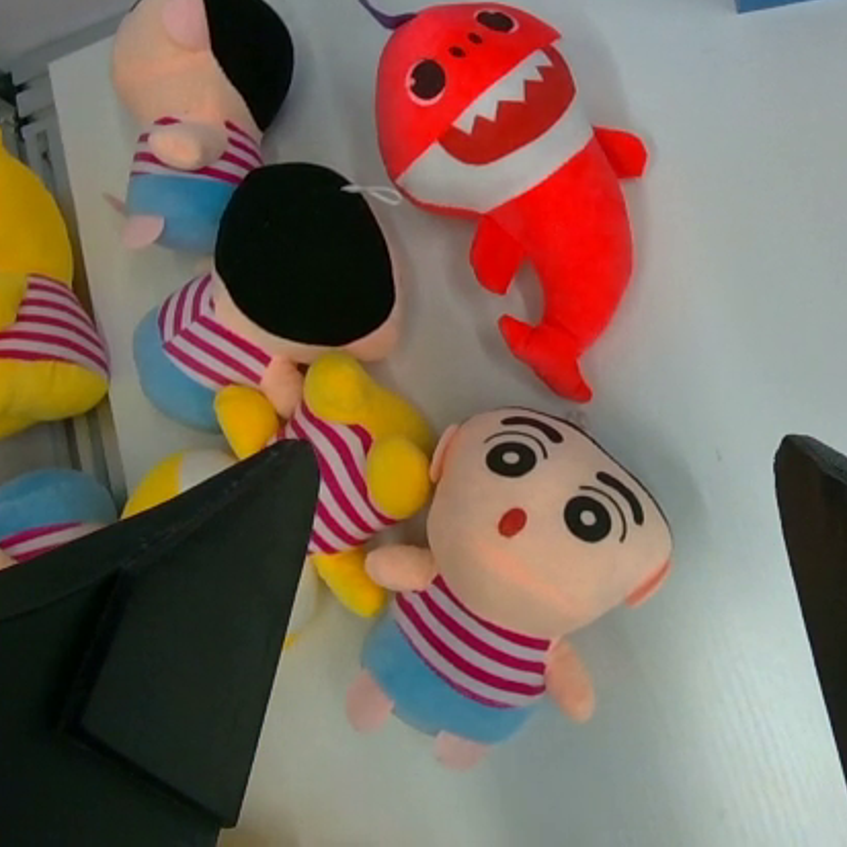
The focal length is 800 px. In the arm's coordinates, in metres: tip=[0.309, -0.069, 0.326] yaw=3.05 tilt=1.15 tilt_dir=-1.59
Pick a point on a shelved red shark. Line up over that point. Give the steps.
Shelved red shark: at (489, 138)
Where the gripper would land: (634, 531)
Gap right in the picture ≈ -0.065 m
Gap up in the picture ≈ 0.195 m
Picture right, in the arm's axes = (cos(yaw), sin(yaw)) = (cos(3.05), sin(3.05)) = (-0.996, 0.091)
Picture up, in the arm's axes = (-sin(yaw), cos(yaw)) = (-0.091, -0.996)
Move = gap right * picture right + gap up * picture up = -0.065 * (-0.996, 0.091) + 0.195 * (-0.091, -0.996) = (0.047, -0.200) m
Target = tip + move = (0.309, -0.069) + (0.047, -0.200) = (0.356, -0.269) m
Length of the move = sqrt(0.047^2 + (-0.200)^2) = 0.205 m
Lined up before the move (within 0.02 m)? 0.205 >= 0.02, so no
